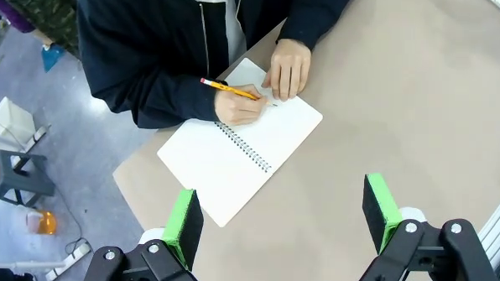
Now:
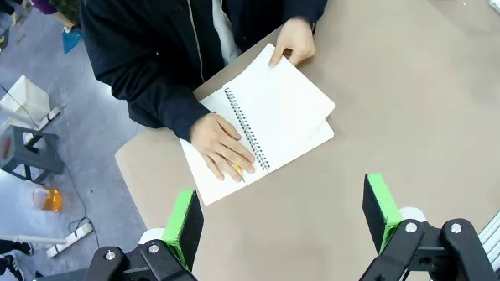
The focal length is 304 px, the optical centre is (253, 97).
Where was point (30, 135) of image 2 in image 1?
[17, 158]
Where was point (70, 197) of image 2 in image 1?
[64, 218]
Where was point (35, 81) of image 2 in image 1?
[18, 102]
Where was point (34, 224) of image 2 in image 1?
[30, 249]
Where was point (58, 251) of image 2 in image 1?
[57, 274]
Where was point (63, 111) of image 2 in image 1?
[48, 131]
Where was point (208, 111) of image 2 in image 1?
moved
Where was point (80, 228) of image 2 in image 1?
[77, 249]
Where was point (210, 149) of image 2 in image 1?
moved
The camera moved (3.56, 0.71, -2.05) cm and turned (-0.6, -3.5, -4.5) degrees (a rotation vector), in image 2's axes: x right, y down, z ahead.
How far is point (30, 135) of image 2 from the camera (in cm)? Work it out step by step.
Same point in image 1: (17, 158)
Lens distortion: too large to triangulate
Depth by eye: about 167.4 cm
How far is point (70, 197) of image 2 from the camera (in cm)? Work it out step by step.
Same point in image 1: (64, 218)
Lens distortion: too large to triangulate
Depth by eye: about 164.0 cm
